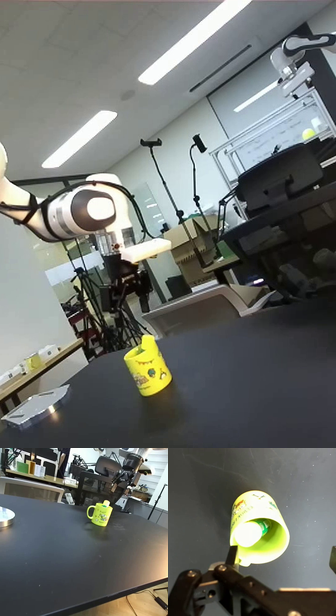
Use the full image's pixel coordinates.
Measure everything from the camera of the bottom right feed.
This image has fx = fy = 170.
[INFO] depth reading for the gluestick seen at (249, 534): 0.221m
[INFO] more distant: the spot at (218, 573) or the spot at (187, 461): the spot at (187, 461)
[INFO] the spot at (234, 541) camera depth: 0.246m
[INFO] the spot at (186, 553) distance from lens: 0.373m
[INFO] camera depth of the spot at (213, 531): 0.345m
[INFO] camera range to the spot at (251, 485): 0.296m
[INFO] the spot at (238, 467) distance from lens: 0.278m
